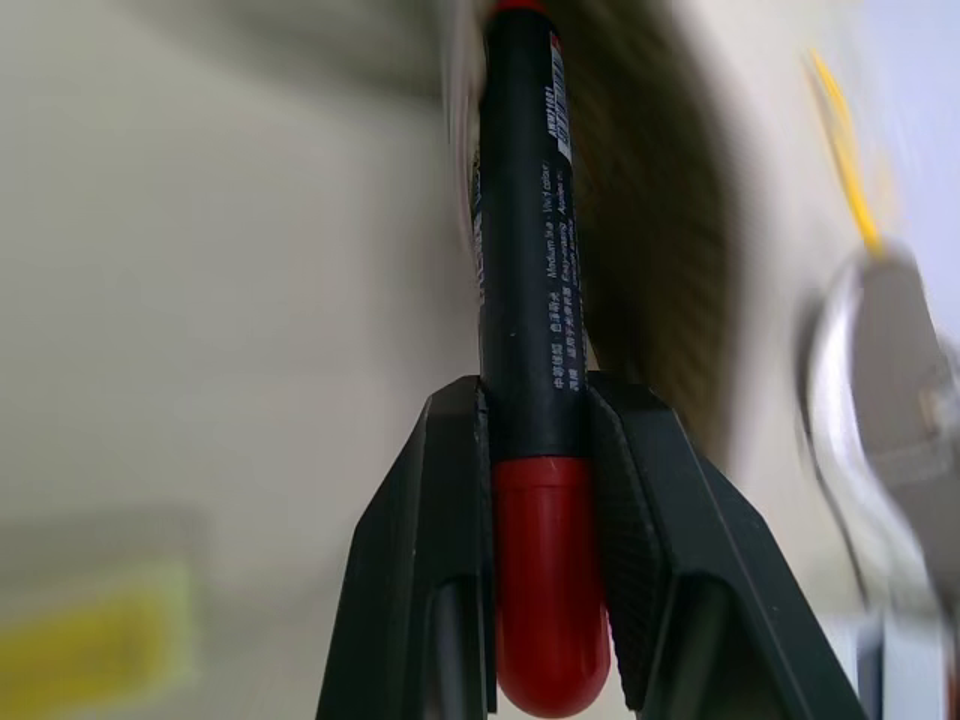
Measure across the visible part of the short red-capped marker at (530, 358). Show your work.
Actual span ≈ 1.6 cm
Edge pixels: (481, 361), (584, 356)
Span in the image = √((584 − 481)² + (361 − 356)²) = 103 px
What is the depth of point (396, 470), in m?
0.075
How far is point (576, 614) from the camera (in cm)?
7.7
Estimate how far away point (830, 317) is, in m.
0.331
